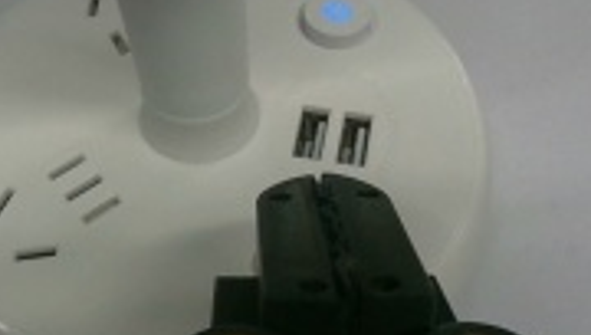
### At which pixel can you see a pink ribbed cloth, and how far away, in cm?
I can't spot any pink ribbed cloth.

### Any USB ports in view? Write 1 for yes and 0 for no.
1

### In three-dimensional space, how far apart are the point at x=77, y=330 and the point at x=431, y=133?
7.8 centimeters

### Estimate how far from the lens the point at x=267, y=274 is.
8.2 centimeters

